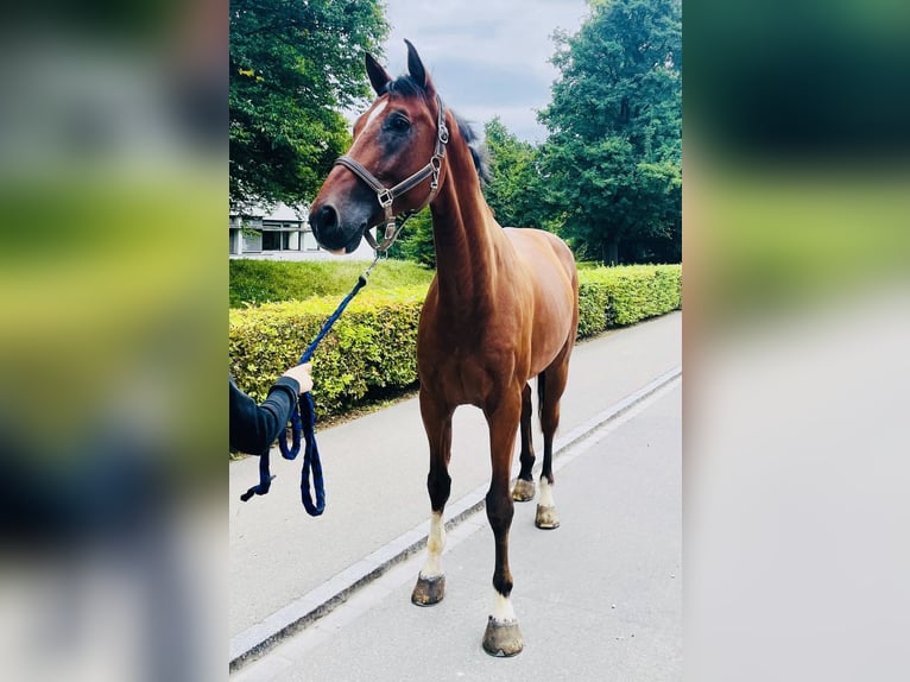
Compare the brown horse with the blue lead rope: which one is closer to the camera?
The blue lead rope sits closer.
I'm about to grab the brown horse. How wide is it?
I'd put it at 0.59 m.
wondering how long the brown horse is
My estimate is 2.20 m.
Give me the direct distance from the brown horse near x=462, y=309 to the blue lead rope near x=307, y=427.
Estimated: 0.88 m.
